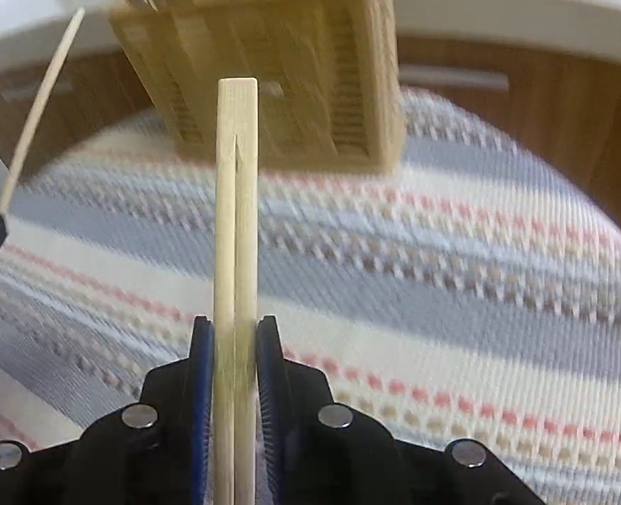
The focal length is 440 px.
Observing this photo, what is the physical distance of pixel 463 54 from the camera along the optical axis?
1.078 ft

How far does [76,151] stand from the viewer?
1.273 feet

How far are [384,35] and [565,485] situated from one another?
0.26 meters

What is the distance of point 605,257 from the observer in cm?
23.9

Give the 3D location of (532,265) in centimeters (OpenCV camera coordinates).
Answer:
(14.0, 1.0, 24.8)

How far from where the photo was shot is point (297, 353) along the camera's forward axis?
243 mm

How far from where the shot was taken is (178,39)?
23.9 cm

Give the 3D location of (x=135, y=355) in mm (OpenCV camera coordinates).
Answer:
(-108, 66, 254)

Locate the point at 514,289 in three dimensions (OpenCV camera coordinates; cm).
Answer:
(12.4, 2.3, 24.2)

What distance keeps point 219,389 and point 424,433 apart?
135 millimetres

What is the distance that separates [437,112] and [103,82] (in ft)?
1.21

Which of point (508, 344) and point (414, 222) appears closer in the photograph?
point (508, 344)

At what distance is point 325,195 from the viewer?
0.30 metres

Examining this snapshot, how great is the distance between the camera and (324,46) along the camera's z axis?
0.22m

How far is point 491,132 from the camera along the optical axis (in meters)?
0.31

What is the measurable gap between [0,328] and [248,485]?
0.28 m

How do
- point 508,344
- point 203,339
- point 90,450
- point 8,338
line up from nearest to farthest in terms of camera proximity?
point 90,450 → point 203,339 → point 508,344 → point 8,338

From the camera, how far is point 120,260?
0.982ft

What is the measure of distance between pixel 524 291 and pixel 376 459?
20.6cm

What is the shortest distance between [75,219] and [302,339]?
22.6 cm

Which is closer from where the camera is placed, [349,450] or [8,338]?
[349,450]

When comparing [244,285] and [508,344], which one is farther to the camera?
[508,344]

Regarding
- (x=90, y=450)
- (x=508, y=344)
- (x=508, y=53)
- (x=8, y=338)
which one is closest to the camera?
(x=90, y=450)
